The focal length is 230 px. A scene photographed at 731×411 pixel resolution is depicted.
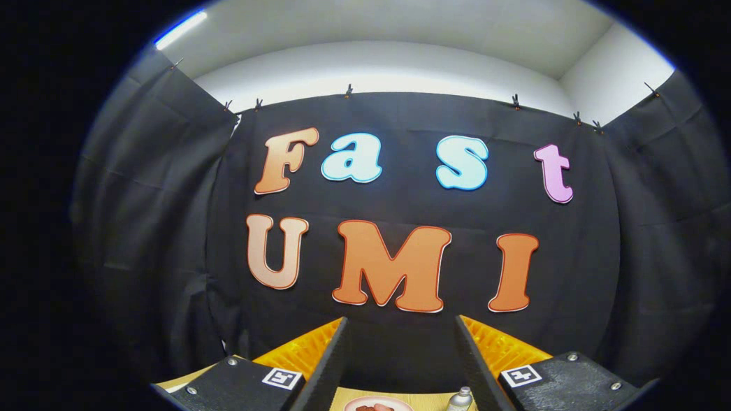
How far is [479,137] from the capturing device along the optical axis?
2.472 feet

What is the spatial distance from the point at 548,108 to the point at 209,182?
5.939 feet

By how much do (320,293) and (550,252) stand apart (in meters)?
0.816

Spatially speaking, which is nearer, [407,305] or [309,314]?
[407,305]

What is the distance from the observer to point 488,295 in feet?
1.924

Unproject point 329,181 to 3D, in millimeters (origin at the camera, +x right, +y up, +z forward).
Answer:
(-133, 102, 831)

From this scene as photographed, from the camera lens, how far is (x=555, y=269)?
55.3 centimetres

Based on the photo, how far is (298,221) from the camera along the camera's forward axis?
0.813m

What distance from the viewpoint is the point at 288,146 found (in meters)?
0.945

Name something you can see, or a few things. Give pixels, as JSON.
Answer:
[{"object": "small green bottle", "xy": [458, 407]}]

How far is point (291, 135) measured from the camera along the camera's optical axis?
96.4 cm

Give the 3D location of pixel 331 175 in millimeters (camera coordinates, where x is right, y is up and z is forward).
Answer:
(-126, 125, 832)

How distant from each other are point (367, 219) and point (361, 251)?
0.407 ft

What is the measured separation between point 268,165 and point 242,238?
0.376 meters

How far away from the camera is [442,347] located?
563 mm

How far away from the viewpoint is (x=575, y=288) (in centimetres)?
50.5

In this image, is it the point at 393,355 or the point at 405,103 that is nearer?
the point at 393,355

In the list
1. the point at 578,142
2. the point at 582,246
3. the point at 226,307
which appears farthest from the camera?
the point at 226,307
